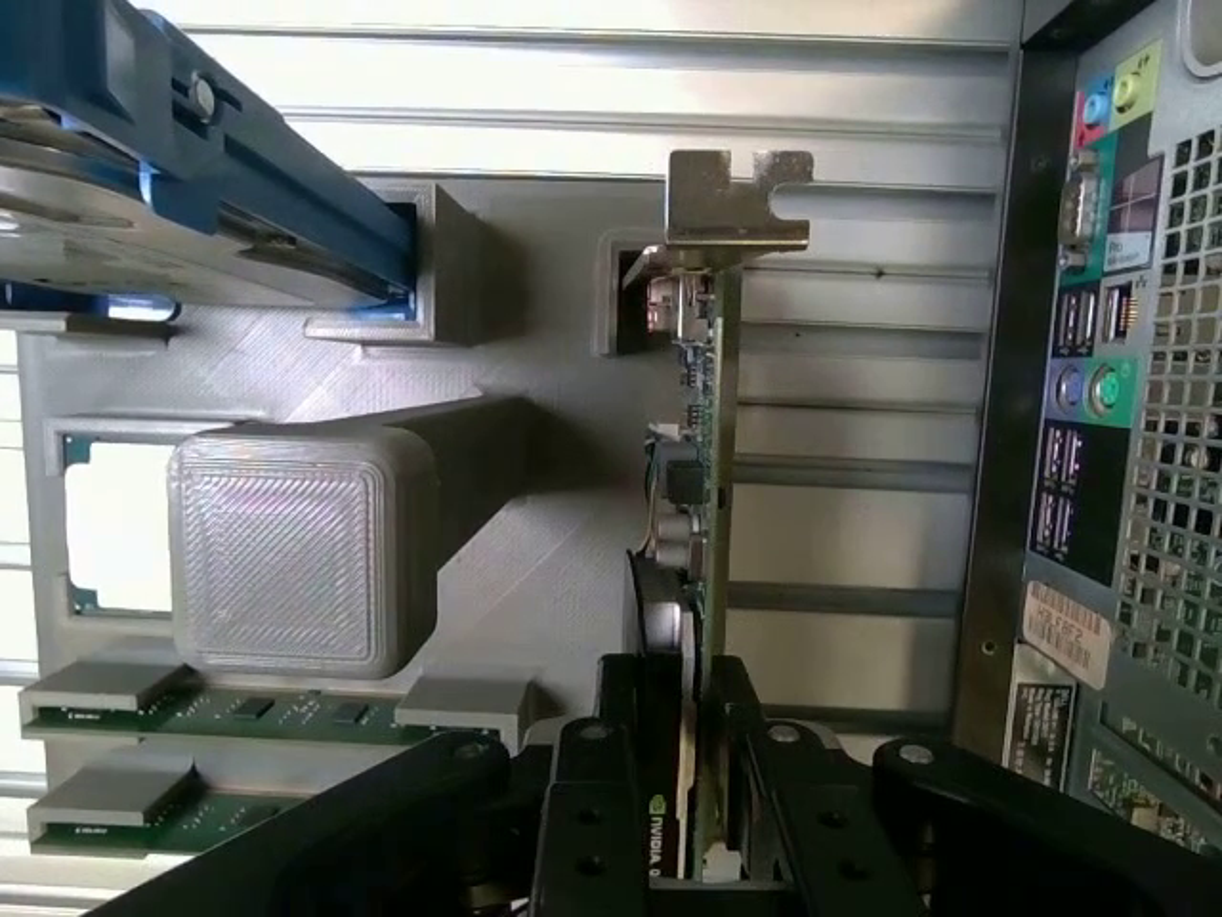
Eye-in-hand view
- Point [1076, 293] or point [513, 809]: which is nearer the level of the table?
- Point [1076, 293].
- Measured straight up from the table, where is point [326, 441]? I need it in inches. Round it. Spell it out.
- Six inches.
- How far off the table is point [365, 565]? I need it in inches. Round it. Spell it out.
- Six inches.
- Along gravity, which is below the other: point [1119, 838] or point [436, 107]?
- Point [436, 107].
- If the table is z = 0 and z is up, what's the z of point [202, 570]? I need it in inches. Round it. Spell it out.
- Six inches.
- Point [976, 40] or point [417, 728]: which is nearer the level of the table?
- Point [976, 40].
